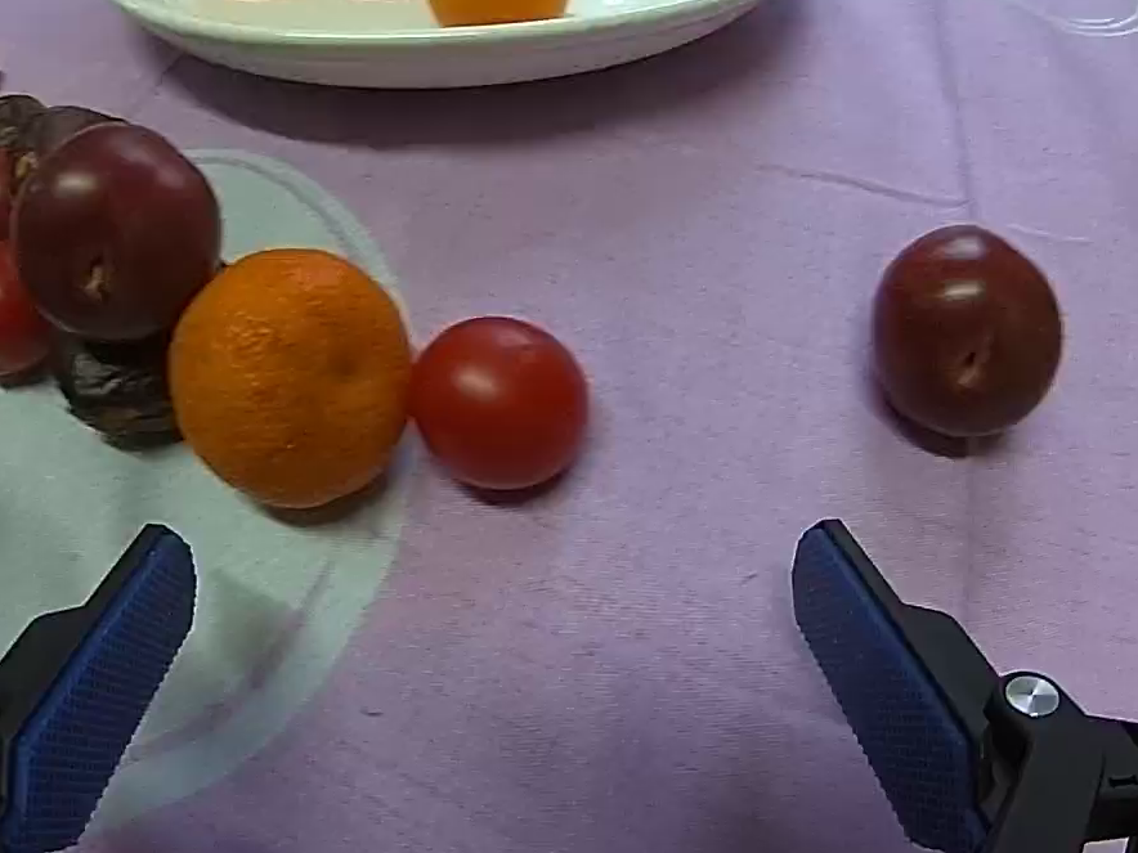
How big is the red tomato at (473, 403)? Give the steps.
True span ≈ 3.0 cm
Edges: (410, 403), (587, 403)
Span in the image = 587 - 410 = 177 px
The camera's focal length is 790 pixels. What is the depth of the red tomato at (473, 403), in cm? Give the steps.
Depth = focal length * true span / span in the image = 790 * 3.0 / 177 = 13.4 cm
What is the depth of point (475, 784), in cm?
10.9
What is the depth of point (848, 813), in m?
0.10
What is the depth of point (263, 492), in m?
0.12
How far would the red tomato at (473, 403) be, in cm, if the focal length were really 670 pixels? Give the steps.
Depth = focal length * true span / span in the image = 670 * 3.0 / 177 = 11.4 cm
